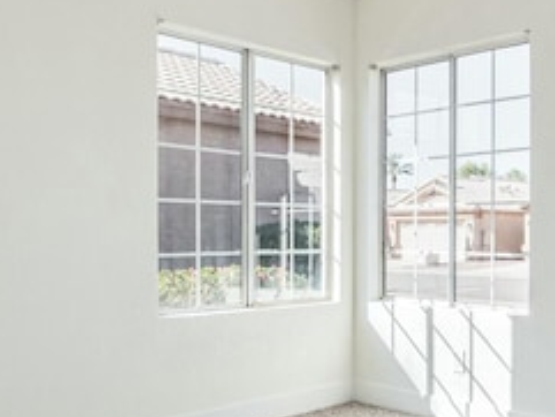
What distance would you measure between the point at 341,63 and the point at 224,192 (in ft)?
3.70

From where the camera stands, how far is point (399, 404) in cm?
434

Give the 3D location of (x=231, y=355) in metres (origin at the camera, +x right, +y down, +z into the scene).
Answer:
(-0.22, 0.78, 4.12)

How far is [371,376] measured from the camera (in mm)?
4560

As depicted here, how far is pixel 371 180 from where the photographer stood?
4595 mm

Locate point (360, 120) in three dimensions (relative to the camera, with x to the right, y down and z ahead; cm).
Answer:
(52, -53, 465)

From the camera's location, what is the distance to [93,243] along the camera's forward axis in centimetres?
366

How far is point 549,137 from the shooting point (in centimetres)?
357

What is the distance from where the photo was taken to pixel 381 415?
14.0 ft

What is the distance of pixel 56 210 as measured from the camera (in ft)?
11.7

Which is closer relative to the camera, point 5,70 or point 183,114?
point 5,70

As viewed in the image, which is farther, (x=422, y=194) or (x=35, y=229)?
(x=422, y=194)

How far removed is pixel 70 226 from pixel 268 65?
1.48m

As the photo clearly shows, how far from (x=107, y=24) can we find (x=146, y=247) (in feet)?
3.40

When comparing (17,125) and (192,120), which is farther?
(192,120)

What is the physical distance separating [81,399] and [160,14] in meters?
1.83

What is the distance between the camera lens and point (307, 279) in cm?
457

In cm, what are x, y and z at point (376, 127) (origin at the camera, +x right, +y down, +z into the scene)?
(61, -49, 462)

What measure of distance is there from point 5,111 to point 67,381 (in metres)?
1.18

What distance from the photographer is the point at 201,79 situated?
413cm

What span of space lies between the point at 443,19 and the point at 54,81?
6.54 ft
